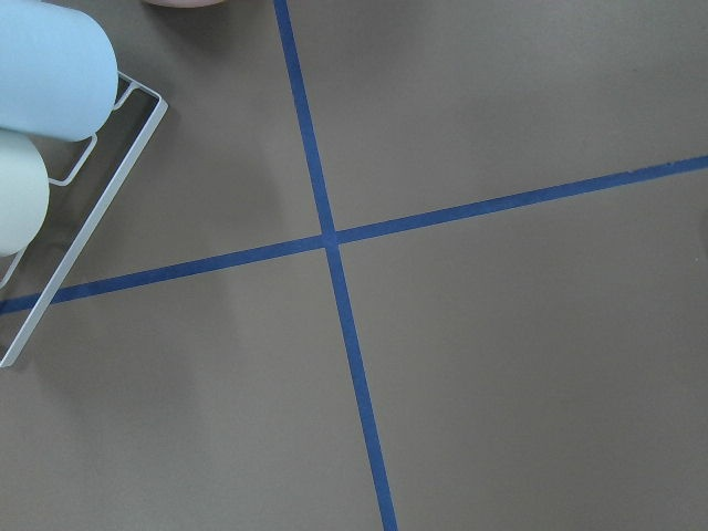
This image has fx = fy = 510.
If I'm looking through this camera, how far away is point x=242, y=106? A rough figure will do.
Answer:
39 cm
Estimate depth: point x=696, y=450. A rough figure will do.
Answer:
38 cm
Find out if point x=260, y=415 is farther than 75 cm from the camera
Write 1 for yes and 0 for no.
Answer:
0
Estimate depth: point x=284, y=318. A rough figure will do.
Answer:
38 cm
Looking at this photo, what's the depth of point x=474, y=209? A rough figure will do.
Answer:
38 cm
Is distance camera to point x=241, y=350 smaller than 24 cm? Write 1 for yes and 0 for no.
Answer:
0
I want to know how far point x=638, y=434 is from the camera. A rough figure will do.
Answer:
38 cm
